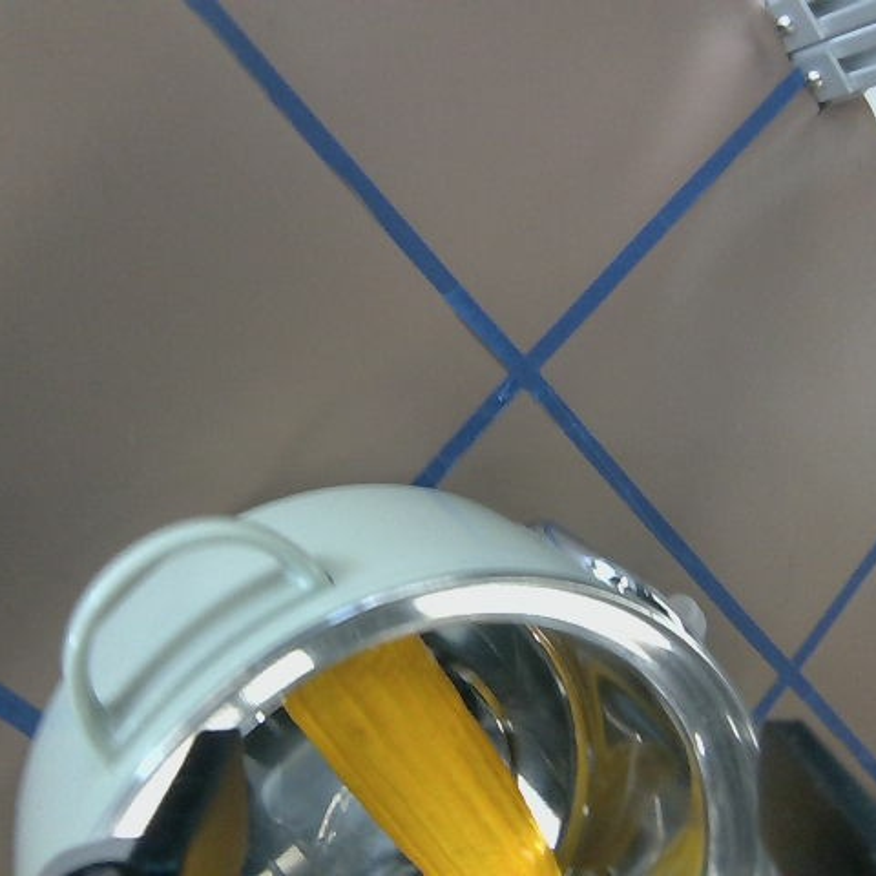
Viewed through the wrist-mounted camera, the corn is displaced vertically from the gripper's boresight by 61 mm down.
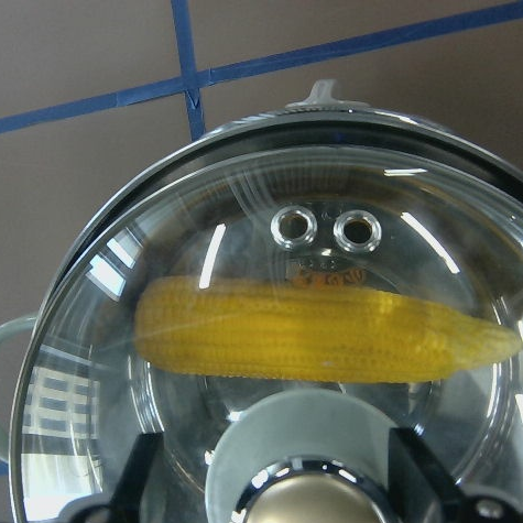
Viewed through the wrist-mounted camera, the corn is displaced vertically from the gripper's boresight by 23 mm up.
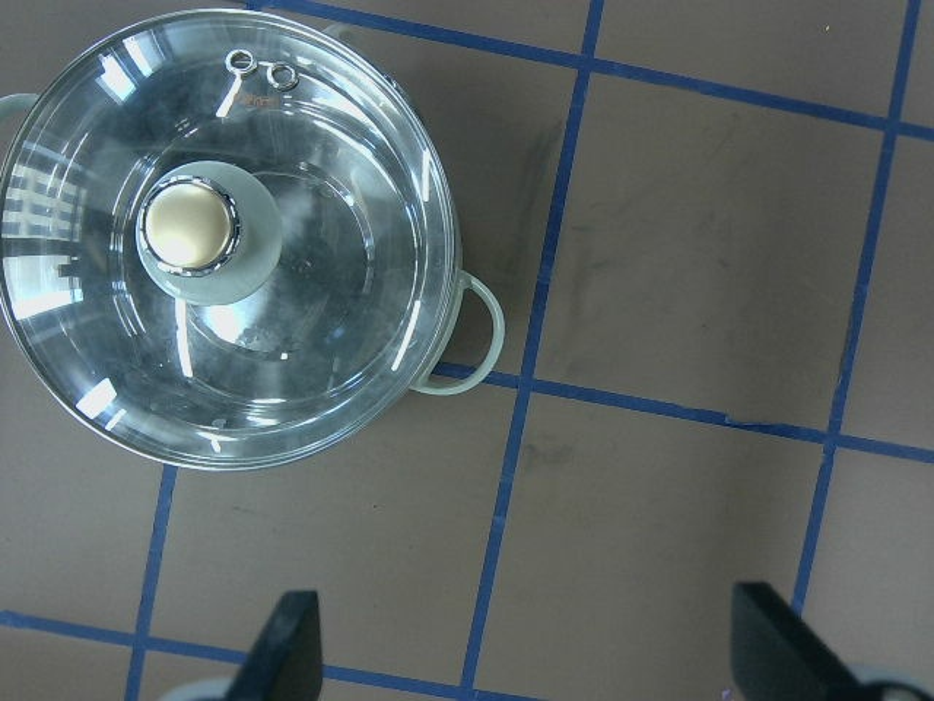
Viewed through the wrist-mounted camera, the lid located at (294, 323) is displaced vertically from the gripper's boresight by 50 mm up.
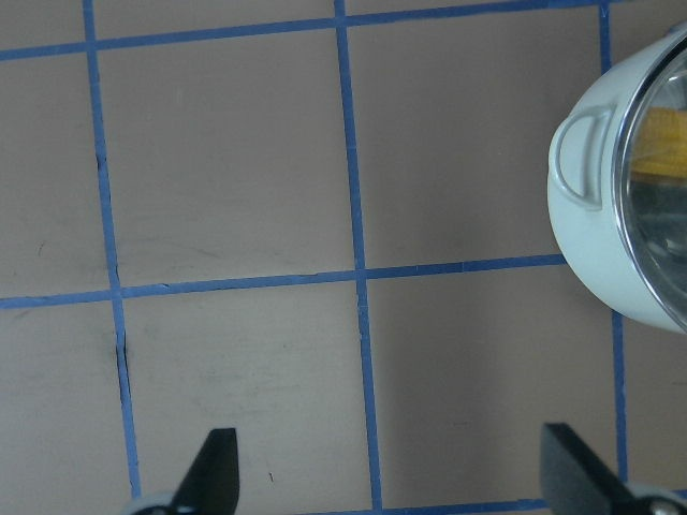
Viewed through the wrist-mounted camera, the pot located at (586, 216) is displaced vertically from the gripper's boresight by 67 mm up.
